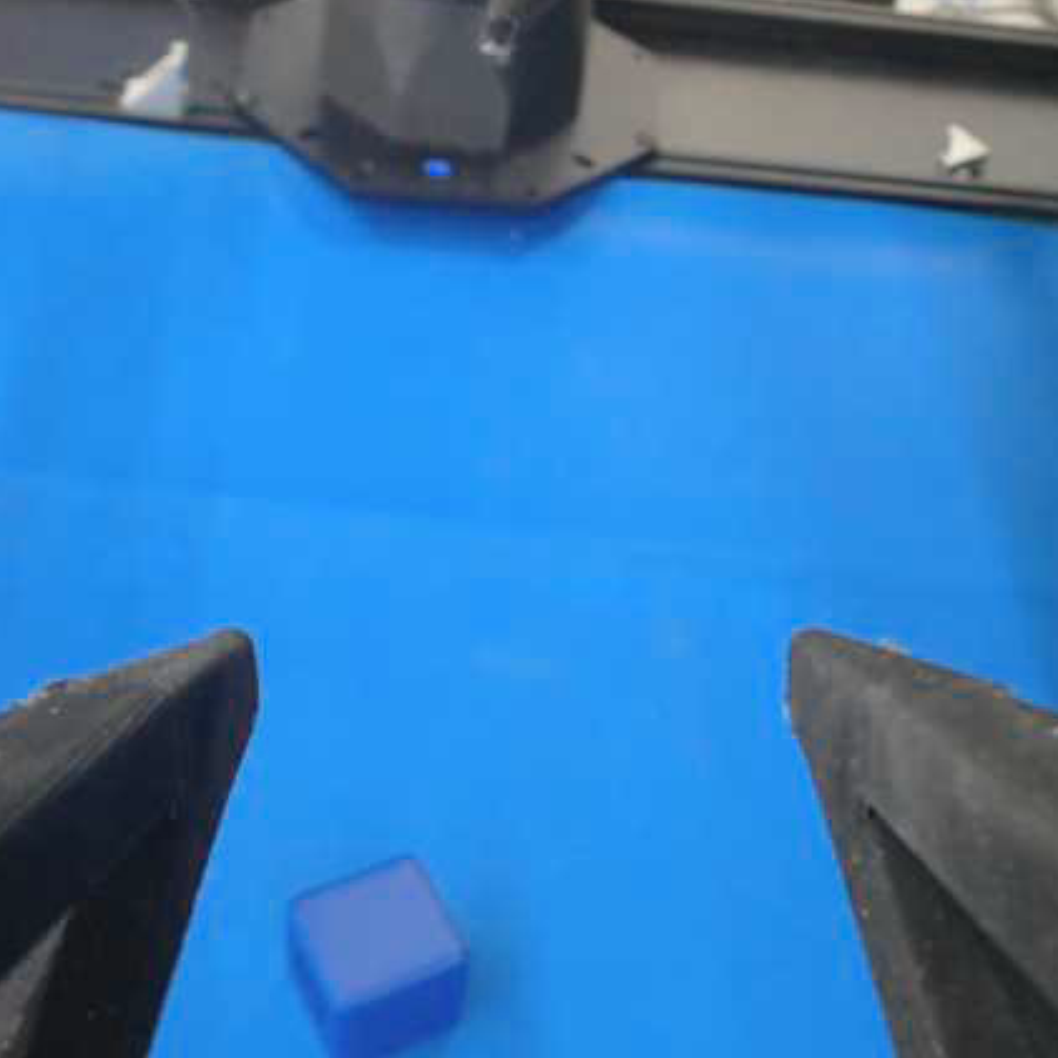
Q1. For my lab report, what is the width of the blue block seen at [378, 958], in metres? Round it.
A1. Just about 0.05 m.

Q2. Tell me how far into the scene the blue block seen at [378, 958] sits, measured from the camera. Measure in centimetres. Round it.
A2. The depth is 45 cm.

